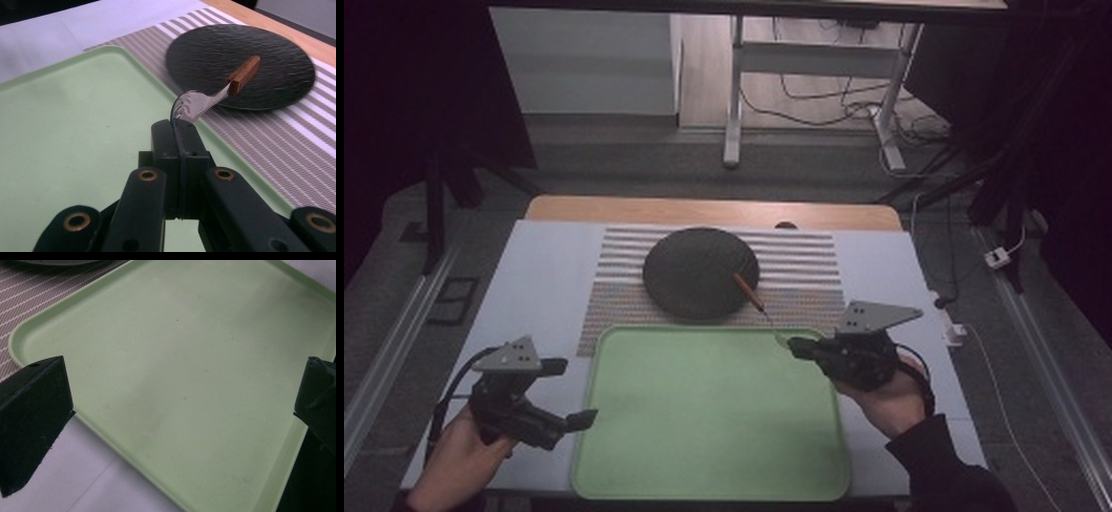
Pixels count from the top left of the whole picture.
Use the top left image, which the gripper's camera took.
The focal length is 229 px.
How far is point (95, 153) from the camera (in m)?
0.259
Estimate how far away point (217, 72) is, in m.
0.338
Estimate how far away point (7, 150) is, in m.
0.267
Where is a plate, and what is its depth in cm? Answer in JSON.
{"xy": [275, 58], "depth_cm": 35.0}
